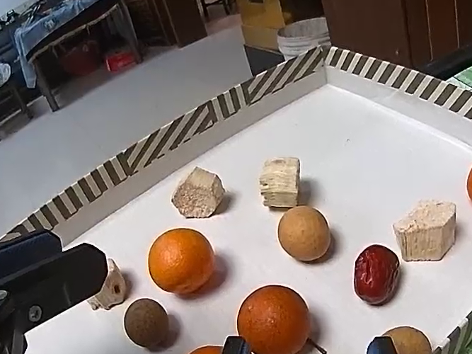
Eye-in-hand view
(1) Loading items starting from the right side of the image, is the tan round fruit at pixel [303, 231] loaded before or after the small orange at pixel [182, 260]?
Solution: before
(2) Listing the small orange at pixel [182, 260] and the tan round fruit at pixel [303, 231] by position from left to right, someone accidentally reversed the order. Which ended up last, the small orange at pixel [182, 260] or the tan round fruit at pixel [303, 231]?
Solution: the small orange
